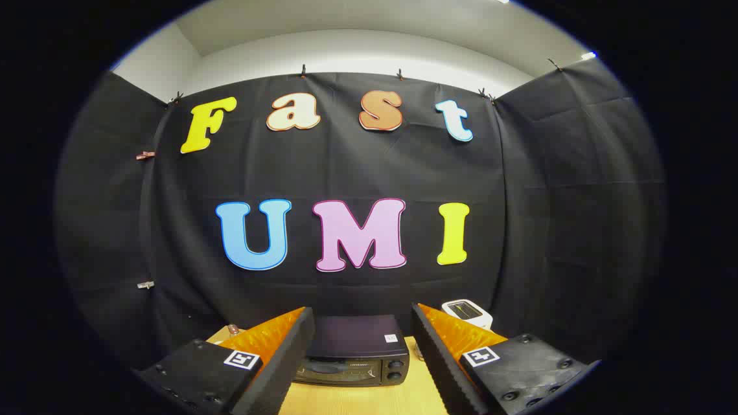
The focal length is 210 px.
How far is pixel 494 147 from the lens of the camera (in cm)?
111.8

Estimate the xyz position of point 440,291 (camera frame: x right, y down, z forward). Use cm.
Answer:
(33.0, 43.0, 85.7)

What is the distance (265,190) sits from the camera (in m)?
0.809

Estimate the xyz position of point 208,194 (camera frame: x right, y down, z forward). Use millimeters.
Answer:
(-714, -79, 755)

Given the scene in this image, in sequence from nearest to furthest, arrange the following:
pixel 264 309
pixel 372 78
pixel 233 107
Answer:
pixel 264 309 → pixel 233 107 → pixel 372 78

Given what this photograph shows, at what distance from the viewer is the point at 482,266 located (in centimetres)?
92.7

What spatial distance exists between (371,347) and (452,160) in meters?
1.000

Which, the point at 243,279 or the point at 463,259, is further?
the point at 463,259

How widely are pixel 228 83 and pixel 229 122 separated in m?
0.518

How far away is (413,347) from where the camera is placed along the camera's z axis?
0.616 m

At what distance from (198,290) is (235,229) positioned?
40.2 cm

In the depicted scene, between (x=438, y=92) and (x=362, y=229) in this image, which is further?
(x=438, y=92)

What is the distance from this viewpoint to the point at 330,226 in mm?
818

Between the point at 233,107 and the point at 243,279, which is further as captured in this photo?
the point at 233,107

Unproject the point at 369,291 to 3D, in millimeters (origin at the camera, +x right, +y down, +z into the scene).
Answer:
(4, 392, 802)

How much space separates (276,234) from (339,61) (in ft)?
4.461

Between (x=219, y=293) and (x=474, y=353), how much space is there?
1.005 metres

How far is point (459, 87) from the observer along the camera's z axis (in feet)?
4.222

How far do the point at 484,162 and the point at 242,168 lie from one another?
125.3 cm

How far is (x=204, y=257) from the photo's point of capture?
70.0 cm

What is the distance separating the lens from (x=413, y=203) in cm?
91.0

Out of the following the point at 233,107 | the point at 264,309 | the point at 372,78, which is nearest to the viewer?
the point at 264,309

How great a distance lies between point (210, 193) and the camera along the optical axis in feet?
2.484
